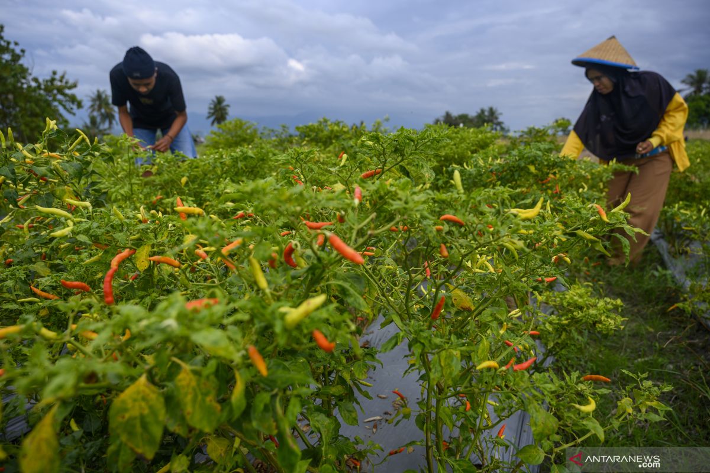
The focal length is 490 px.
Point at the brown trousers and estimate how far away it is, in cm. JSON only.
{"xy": [640, 199], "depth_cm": 320.7}
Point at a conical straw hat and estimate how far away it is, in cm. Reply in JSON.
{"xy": [606, 55], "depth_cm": 310.2}
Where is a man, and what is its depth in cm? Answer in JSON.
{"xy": [151, 103], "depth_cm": 327.0}
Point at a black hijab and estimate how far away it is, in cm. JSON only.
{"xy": [622, 112], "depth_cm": 310.7}
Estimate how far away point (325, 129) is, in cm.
341.6
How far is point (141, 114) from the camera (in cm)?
337.0
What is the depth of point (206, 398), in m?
0.952
